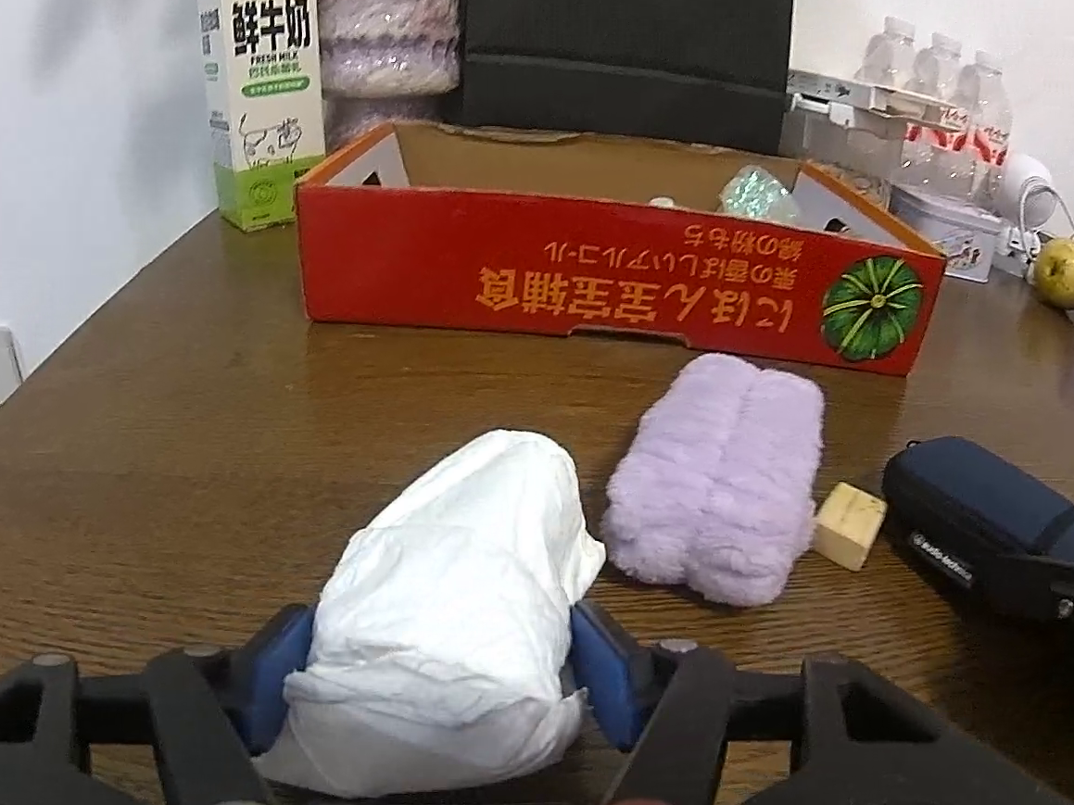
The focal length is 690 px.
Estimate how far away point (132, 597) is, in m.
0.189
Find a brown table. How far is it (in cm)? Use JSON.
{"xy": [150, 423], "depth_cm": 26.8}
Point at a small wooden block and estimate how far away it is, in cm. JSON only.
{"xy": [852, 526], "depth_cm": 19.6}
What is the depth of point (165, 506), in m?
0.225
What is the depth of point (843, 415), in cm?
27.8
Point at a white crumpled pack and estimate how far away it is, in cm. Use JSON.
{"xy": [456, 619], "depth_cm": 12.9}
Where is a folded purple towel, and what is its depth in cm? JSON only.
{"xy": [720, 479], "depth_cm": 17.3}
